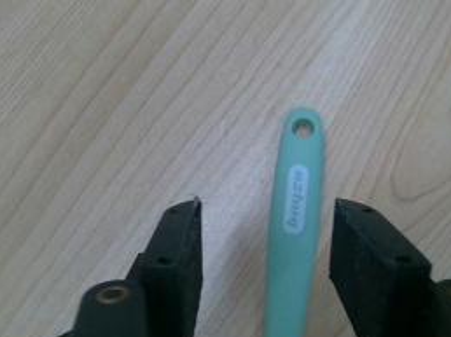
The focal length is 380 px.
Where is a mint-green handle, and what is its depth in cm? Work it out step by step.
Location: (299, 168)
Edges: (267, 261), (314, 265)
Size in pixels = sqrt((314 - 267)^2 + (265 - 261)^2) = 47 px
Real size: about 1.7 cm
Distance = focal length * real size / size in pixels = 380 * 1.7 / 47 = 13.7 cm
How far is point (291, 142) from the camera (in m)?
0.138
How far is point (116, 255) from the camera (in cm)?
14.9
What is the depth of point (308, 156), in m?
0.136
